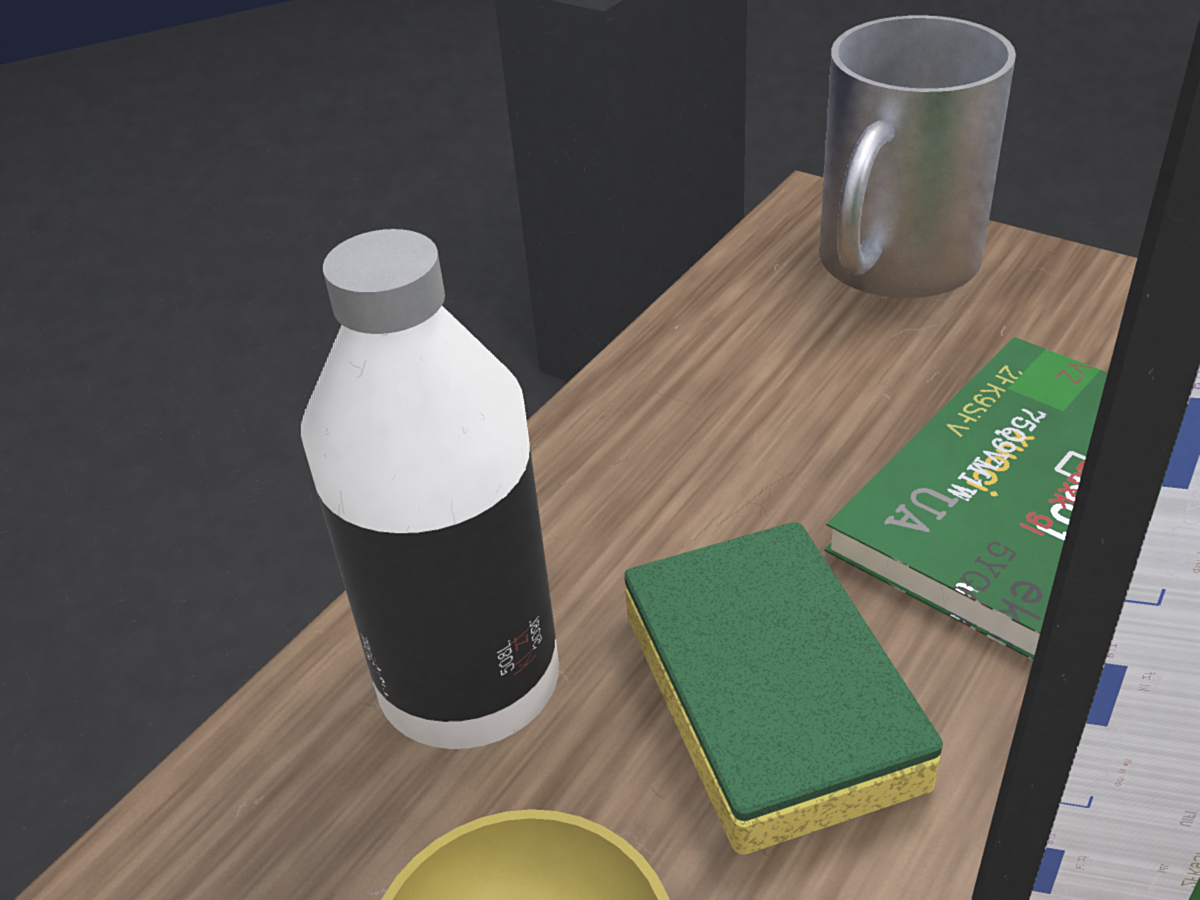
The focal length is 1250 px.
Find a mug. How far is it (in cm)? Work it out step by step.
Position in the image: (912, 153)
Edges: (888, 296), (928, 16)
Size in the image = √((928 - 888)² + (296 - 16)²) = 283 px
Actual size ≈ 13.0 cm
Depth = focal length × actual size / size in the image = 1250 × 13.0 / 283 = 57.4 cm
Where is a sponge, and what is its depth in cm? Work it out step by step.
Position in the image: (778, 687)
Edges: (722, 542), (848, 819)
Size in the image = √((848 - 722)² + (819 - 542)²) = 304 px
Actual size ≈ 10.5 cm
Depth = focal length × actual size / size in the image = 1250 × 10.5 / 304 = 43.2 cm
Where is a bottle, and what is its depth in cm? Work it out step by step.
Position in the image: (430, 501)
Edges: (324, 517), (531, 458)
Size in the image = √((531 - 324)² + (517 - 458)²) = 215 px
Actual size ≈ 6.2 cm
Depth = focal length × actual size / size in the image = 1250 × 6.2 / 215 = 36.0 cm
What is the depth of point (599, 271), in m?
1.70
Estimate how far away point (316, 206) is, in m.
2.33
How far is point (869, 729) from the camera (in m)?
0.38
